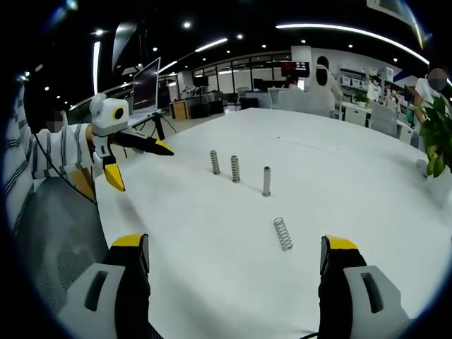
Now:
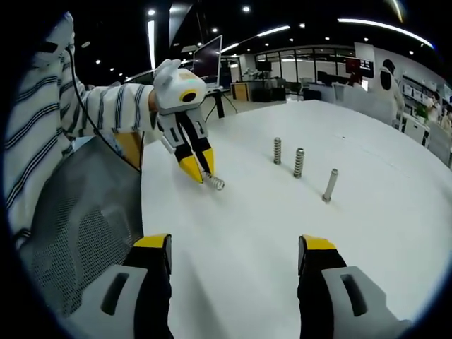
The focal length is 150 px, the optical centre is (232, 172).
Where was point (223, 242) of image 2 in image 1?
[181, 250]
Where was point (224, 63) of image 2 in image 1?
[163, 82]
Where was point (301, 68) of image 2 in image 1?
[237, 79]
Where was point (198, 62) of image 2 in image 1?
[138, 84]
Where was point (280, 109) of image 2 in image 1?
[216, 123]
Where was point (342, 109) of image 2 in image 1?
[277, 112]
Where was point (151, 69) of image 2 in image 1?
[93, 95]
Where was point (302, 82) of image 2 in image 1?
[239, 92]
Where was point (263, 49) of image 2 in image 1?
[201, 64]
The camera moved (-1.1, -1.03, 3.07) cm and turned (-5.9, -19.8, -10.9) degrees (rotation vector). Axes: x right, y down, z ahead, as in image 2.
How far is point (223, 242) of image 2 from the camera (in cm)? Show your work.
In image 1: (181, 250)
Lens distortion: too large to triangulate
Estimated depth ≈ 18.4 cm
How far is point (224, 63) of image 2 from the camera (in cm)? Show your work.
In image 1: (163, 82)
Lens distortion: too large to triangulate
Estimated depth ≈ 516.7 cm
